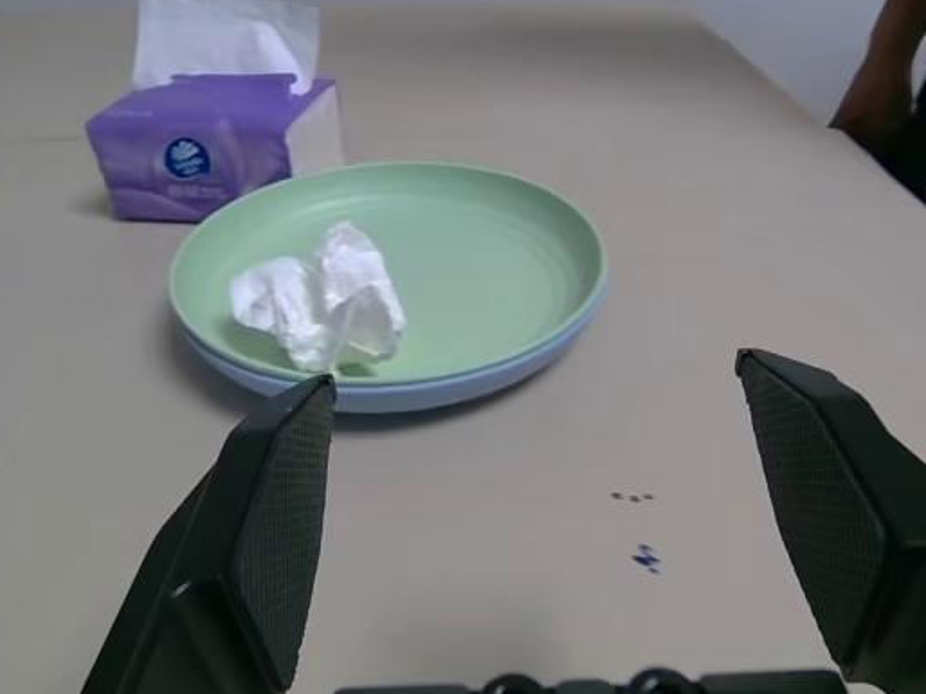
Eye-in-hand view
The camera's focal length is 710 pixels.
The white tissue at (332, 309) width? 53 mm
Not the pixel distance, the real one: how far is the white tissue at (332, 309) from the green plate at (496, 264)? 119 mm
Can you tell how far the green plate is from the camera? 369 mm
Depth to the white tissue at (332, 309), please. 273 mm
